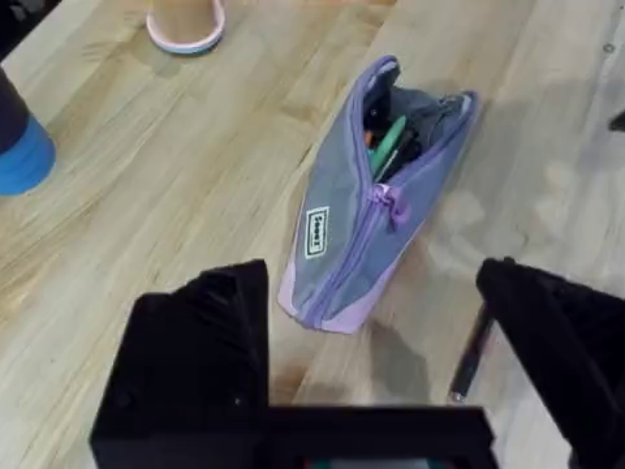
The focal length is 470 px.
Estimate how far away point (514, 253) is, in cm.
41.6
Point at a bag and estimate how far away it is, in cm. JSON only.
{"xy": [363, 214], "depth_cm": 32.4}
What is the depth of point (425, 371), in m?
0.376
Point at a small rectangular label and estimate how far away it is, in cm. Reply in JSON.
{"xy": [317, 215], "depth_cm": 36.4}
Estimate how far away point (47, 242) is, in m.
0.407
